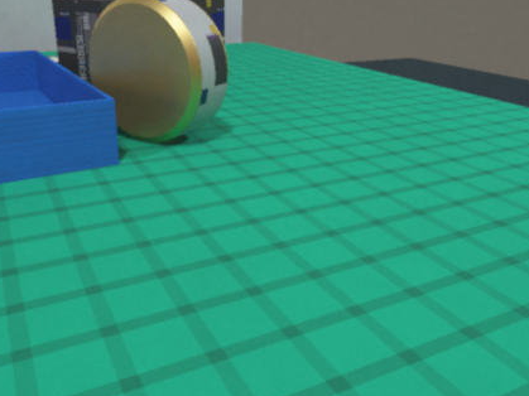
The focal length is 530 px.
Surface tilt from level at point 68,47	90°
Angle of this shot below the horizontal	23°
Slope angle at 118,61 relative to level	90°
